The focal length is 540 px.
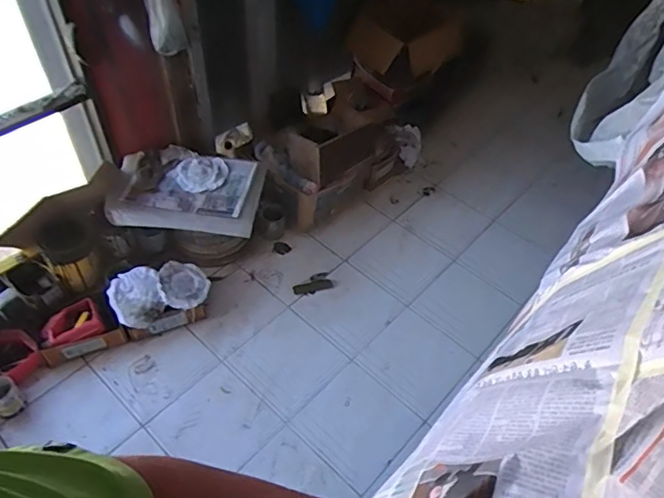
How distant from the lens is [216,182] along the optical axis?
1.813 metres

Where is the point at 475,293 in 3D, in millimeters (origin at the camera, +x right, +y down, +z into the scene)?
(519, 162, 1940)

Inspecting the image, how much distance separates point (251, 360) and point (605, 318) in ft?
4.452

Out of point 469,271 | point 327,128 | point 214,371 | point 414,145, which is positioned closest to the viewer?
point 214,371

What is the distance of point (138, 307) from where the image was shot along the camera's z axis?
1.721 meters

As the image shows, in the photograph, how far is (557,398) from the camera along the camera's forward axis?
0.543 metres

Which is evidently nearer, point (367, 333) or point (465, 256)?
point (367, 333)

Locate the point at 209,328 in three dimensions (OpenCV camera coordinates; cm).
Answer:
(-42.6, 27.5, 185.6)

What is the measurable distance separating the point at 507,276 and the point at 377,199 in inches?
25.09

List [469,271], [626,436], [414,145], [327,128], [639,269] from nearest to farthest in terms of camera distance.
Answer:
[626,436] < [639,269] < [469,271] < [327,128] < [414,145]

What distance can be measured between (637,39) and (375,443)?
161.1 centimetres

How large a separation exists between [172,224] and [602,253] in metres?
1.335

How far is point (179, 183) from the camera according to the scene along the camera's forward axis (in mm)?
1792

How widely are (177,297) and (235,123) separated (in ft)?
2.987

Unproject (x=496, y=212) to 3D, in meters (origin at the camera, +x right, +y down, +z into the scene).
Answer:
(0.711, -0.159, 2.325)

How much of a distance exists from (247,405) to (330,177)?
872mm

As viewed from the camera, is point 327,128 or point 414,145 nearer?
point 327,128

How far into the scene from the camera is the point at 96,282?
193.2cm

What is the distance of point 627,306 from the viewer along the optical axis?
23.11 inches

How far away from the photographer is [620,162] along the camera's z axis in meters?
1.196

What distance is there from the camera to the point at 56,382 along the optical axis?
5.776 feet

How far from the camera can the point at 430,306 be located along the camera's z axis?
193.5cm

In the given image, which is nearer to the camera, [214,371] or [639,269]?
[639,269]
